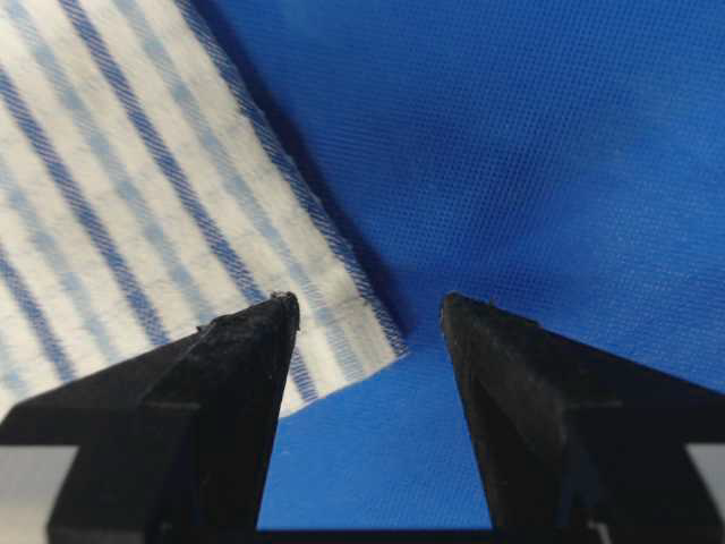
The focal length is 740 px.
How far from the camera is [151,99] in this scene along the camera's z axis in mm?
179

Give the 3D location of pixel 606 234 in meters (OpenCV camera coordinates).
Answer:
(0.062, -0.012, 0.182)

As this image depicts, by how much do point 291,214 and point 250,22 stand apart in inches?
1.90

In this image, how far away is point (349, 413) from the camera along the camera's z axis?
197mm

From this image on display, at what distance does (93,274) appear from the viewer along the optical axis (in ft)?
0.61

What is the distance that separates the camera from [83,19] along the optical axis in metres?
0.18

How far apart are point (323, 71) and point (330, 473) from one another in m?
0.10

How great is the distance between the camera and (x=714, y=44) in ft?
0.57

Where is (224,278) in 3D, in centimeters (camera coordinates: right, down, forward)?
(-3.3, -0.1, 18.4)

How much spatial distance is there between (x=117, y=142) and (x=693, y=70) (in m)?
0.14

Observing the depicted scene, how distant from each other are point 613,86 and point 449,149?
0.04 meters

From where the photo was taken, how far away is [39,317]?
19.0 cm

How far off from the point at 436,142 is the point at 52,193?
9.7 centimetres

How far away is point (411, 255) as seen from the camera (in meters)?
0.19

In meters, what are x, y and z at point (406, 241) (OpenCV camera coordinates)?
(0.012, -0.010, 0.188)

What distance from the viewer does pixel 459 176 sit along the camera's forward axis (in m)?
0.18

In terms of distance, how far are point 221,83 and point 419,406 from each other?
96 mm

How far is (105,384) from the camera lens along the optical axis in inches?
3.72
